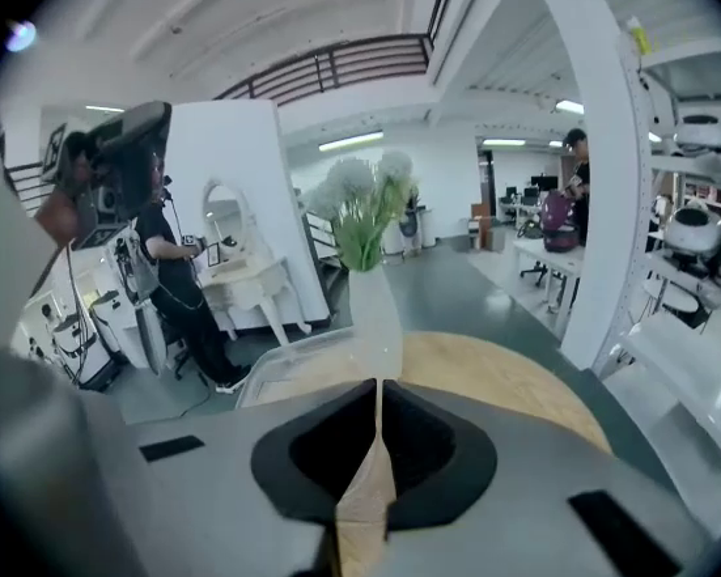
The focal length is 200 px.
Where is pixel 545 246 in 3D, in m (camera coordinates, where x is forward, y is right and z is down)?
(1.228, 1.541, -0.354)

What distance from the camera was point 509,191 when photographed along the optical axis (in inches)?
181.64

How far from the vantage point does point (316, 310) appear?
1863mm

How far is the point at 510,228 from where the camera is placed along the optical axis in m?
4.877

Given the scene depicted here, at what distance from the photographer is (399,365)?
0.330 m

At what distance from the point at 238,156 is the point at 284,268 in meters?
1.039

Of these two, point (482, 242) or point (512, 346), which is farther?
point (482, 242)

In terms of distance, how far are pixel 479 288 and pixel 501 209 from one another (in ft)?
17.186

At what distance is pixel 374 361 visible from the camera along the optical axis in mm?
312

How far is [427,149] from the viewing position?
326.0cm

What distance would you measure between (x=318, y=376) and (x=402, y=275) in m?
2.489

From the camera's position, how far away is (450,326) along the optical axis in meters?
1.500

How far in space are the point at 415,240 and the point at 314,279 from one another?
7.350ft

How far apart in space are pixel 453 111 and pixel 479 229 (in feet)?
7.766

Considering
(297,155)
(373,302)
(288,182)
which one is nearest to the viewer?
(373,302)

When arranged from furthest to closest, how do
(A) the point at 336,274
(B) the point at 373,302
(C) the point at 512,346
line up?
(A) the point at 336,274 → (C) the point at 512,346 → (B) the point at 373,302

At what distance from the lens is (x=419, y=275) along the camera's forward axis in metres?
2.614

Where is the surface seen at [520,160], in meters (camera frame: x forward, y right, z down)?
(4.215, 4.777, -3.967)

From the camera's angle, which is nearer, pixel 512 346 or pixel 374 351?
pixel 374 351

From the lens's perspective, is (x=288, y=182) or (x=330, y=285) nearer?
(x=288, y=182)

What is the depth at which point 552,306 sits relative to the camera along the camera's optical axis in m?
1.539

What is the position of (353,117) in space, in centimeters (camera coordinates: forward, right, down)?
(232.3, -15.4, -247.5)

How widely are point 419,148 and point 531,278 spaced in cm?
313.3
